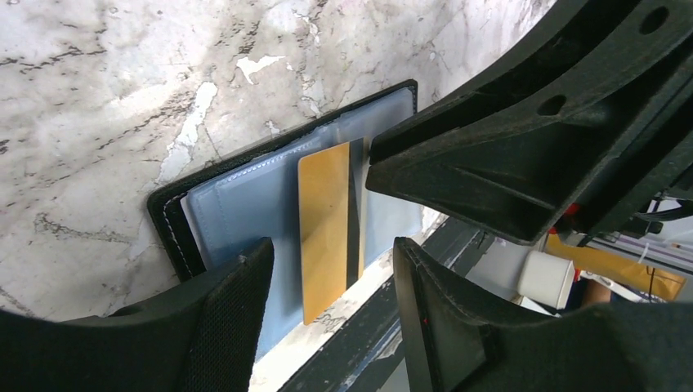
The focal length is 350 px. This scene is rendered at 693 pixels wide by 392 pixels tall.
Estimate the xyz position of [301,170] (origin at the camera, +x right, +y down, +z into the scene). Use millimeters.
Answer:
(-20, -13, 146)

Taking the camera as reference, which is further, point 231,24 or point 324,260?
point 324,260

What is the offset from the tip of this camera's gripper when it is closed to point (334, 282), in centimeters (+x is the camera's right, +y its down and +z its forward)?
(-0.1, 2.4, 3.6)

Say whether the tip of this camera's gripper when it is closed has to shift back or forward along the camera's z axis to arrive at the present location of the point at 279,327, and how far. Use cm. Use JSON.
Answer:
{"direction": "forward", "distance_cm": 2.6}

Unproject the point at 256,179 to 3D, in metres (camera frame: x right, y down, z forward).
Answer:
(-0.036, -0.008, 0.136)

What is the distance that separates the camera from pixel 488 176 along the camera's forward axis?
149 mm

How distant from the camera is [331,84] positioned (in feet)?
0.53

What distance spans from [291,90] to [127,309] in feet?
0.32

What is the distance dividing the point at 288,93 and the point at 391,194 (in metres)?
0.07

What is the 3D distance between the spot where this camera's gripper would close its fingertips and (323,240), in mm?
20

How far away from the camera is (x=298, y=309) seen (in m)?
0.18

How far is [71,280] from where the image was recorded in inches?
4.09

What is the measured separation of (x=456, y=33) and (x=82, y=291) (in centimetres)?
24.0

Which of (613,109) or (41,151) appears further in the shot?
(613,109)

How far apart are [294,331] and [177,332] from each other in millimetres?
144

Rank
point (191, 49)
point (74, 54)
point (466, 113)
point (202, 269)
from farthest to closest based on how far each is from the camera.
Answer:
point (466, 113) > point (202, 269) > point (191, 49) > point (74, 54)

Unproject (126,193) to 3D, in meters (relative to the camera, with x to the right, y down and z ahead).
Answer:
(-0.069, -0.002, 0.108)

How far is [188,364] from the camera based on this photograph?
69 millimetres

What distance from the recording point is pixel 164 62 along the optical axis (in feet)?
0.34

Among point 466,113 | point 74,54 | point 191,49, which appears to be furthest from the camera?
point 466,113

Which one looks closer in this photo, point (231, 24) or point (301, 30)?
point (231, 24)

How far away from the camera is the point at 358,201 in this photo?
0.19 m

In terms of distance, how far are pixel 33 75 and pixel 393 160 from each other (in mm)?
120

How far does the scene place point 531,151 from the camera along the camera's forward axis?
14.1 cm

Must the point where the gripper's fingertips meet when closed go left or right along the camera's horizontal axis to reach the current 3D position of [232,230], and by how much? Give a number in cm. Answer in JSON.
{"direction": "left", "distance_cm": 3.7}

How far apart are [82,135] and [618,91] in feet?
0.54

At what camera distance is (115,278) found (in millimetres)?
114
